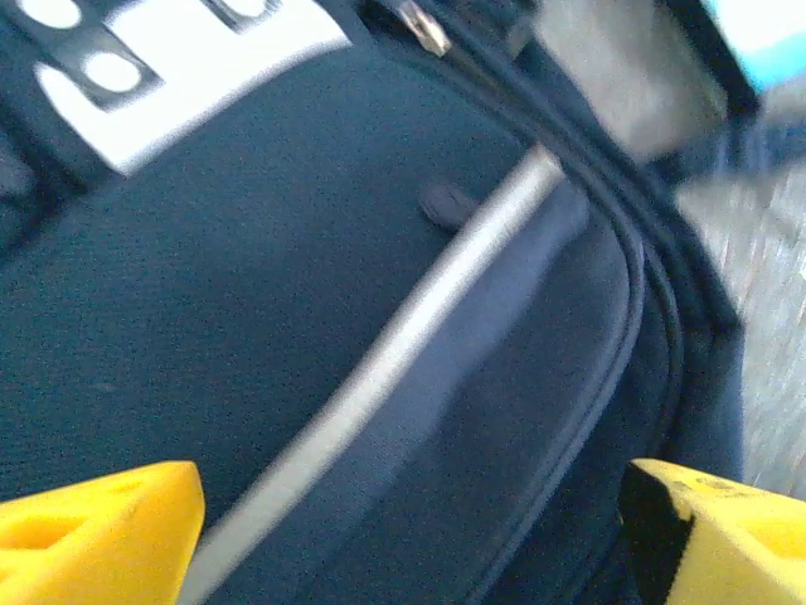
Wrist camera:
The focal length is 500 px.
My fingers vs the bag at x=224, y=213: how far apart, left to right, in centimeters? Left: 5.5 centimeters
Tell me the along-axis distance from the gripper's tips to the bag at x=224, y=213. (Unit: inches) 3.1 inches
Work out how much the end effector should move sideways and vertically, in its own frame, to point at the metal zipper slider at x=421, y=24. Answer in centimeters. Right: 0.6 centimeters, up: 8.7 centimeters
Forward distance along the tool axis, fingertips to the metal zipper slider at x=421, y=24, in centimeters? 16.0 centimeters
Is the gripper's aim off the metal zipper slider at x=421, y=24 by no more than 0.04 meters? No
